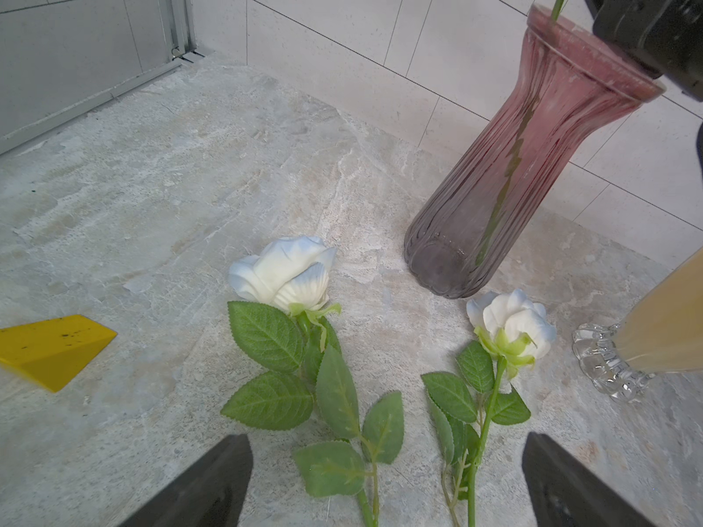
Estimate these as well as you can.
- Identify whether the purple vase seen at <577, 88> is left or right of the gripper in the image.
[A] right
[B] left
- [A] right
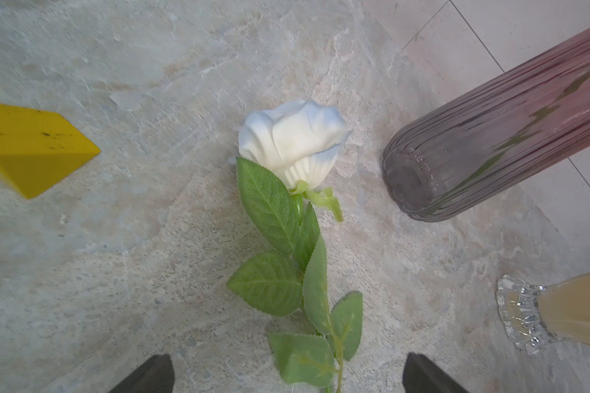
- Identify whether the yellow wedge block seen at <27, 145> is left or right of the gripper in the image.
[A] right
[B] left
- [B] left
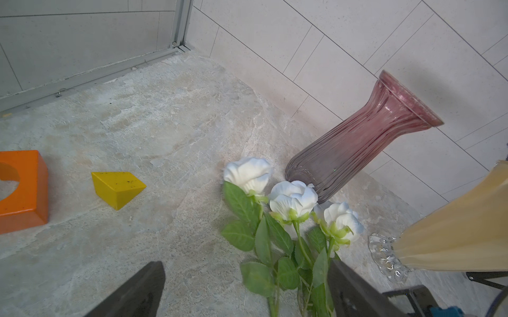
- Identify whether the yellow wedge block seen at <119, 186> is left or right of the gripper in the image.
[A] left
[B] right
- [A] left
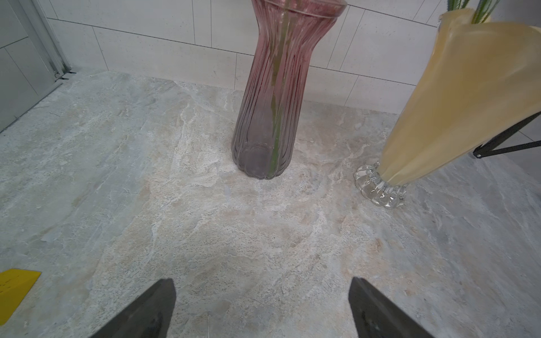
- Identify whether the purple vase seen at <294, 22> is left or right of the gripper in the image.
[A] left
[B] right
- [B] right
